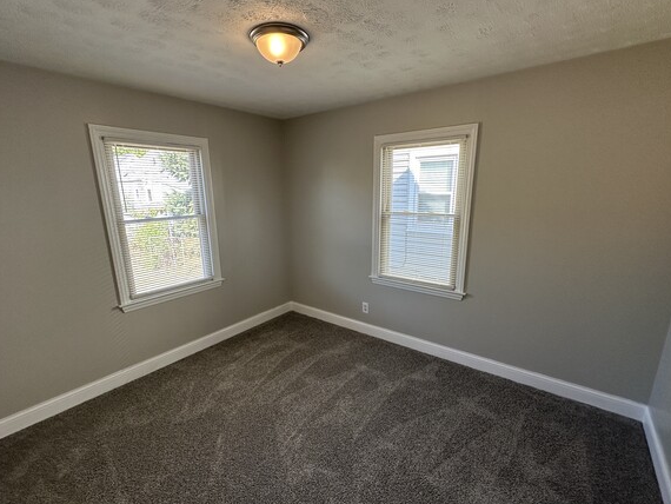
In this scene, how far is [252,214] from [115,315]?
5.44ft

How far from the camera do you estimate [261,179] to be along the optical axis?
3672mm

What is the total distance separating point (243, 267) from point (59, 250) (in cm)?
165

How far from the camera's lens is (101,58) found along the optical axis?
197 cm

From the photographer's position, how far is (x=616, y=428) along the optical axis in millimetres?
2115

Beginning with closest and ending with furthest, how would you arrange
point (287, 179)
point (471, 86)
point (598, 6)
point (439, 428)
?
1. point (598, 6)
2. point (439, 428)
3. point (471, 86)
4. point (287, 179)

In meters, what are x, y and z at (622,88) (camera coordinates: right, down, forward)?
(1.78, -1.01, 1.99)

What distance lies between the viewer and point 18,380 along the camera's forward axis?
84.2 inches

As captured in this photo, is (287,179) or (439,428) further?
(287,179)

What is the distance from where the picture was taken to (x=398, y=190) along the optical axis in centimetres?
308

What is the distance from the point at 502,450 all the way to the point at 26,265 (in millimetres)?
3386

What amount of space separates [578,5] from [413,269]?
2.11 metres

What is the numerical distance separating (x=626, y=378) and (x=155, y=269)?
382 cm

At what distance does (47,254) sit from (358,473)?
2.56 m

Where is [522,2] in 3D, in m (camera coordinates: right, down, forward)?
(0.86, -1.15, 1.49)

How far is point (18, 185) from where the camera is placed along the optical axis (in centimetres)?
206

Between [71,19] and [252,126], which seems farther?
[252,126]

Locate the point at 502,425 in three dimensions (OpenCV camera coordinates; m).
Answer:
(1.16, 1.21, 2.16)

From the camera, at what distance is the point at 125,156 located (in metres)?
2.56

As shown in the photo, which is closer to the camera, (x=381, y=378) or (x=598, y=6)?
(x=598, y=6)

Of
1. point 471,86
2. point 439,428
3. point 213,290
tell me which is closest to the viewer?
point 439,428

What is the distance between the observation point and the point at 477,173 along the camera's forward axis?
8.49 ft

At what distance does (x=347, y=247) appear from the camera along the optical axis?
11.6 feet
